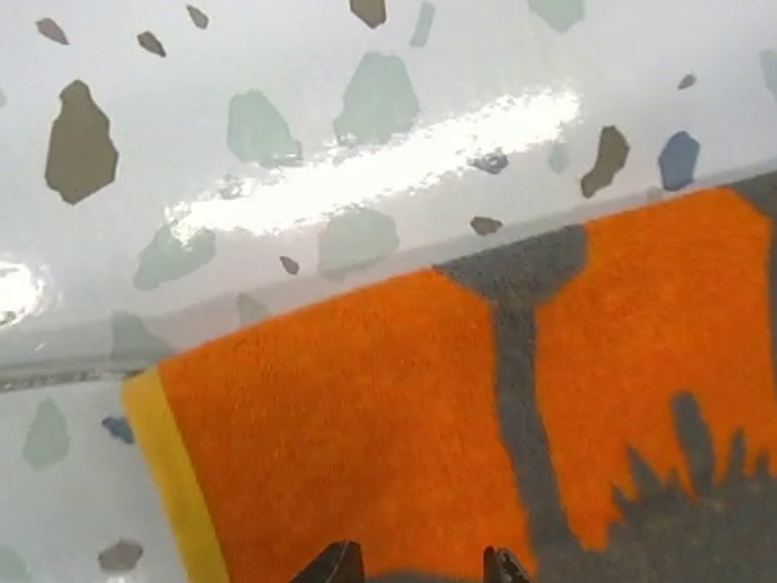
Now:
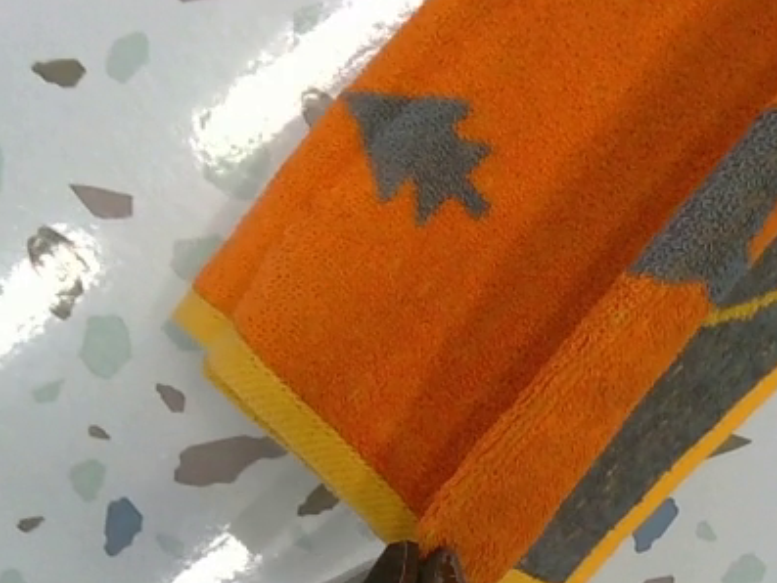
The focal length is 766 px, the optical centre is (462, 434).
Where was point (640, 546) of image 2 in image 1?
out of view
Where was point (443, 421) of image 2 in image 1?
out of view
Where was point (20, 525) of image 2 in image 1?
out of view
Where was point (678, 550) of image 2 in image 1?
out of view
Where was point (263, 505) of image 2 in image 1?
out of view
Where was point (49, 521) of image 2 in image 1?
out of view
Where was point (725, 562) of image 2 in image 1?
out of view
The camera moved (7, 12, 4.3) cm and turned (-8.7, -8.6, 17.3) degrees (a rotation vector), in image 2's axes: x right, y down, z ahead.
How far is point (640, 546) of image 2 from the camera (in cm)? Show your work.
In image 1: out of view, so can't triangulate
Estimated depth ≈ 23.2 cm
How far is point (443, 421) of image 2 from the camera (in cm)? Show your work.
In image 1: out of view, so can't triangulate
Estimated depth ≈ 19.0 cm
